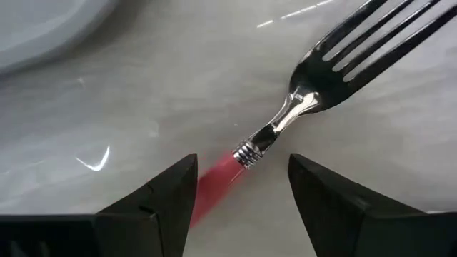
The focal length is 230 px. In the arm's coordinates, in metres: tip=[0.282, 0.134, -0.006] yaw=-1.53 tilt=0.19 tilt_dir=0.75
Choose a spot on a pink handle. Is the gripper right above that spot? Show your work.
Pink handle: at (216, 181)
Spot straight below the gripper: (250, 167)
Gap right in the picture ≈ -0.015 m
Gap up in the picture ≈ -0.005 m
Picture right, in the arm's axes = (cos(yaw), sin(yaw)) = (cos(-1.53), sin(-1.53)) = (0.041, -0.999)
Picture up, in the arm's axes = (-sin(yaw), cos(yaw)) = (0.999, 0.041)
Move = gap right × picture right + gap up × picture up = -0.015 × (0.041, -0.999) + (-0.005) × (0.999, 0.041) = (-0.006, 0.015) m
Target = tip + move = (0.282, 0.134) + (-0.006, 0.015) = (0.276, 0.149) m
Distance to move = √((-0.006)² + 0.015²) = 0.016 m
Lined up (within 0.02 m)? 0.016 < 0.02, so yes
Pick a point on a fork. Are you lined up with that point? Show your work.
Fork: at (319, 89)
Spot straight below the gripper: (250, 167)
Gap right in the picture ≈ 0.029 m
Gap up in the picture ≈ 0.037 m
Picture right, in the arm's axes = (cos(yaw), sin(yaw)) = (cos(-1.53), sin(-1.53)) = (0.041, -0.999)
Picture up, in the arm's axes = (-sin(yaw), cos(yaw)) = (0.999, 0.041)
Move = gap right × picture right + gap up × picture up = 0.029 × (0.041, -0.999) + 0.037 × (0.999, 0.041) = (0.038, -0.027) m
Target = tip + move = (0.282, 0.134) + (0.038, -0.027) = (0.320, 0.107) m
Distance to move = √(0.038² + (-0.027)²) = 0.047 m
Lined up (within 0.02 m)? 0.047 ≥ 0.02, so no
